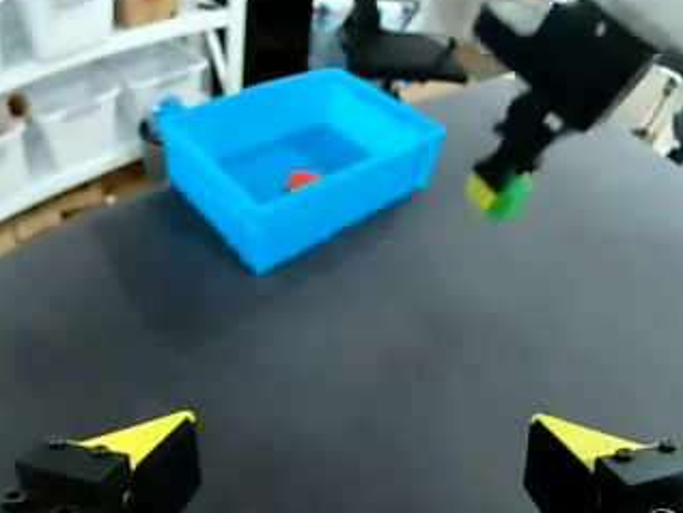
Estimate the distance from the camera to the green cube @ (505, 201). Answer in inches. Tell me briefly.
The depth is 13 inches.

For the box @ (300, 227) and point (393, 225), which is farther from the camera? Tell me briefly.
Probably point (393, 225).

Estimate the extra distance from the camera to point (645, 276) compared with point (100, 466). Answer in inches. Tell me briefly.
Roughly 14 inches farther from the camera.

Estimate the distance from the camera to point (468, 7). Answer in inches. Tell me briefly.
That's 112 inches.

Point (449, 16) is how far from the camera? Answer in inches. Tell me briefly.
It's roughly 111 inches from the lens.

I want to know how far point (615, 37) is from the camera. Answer in inches. Tell me briefly.
Looks like 8 inches.

From the camera, how far is point (341, 218)? Answer in inches. Tell me briefly.
About 16 inches.

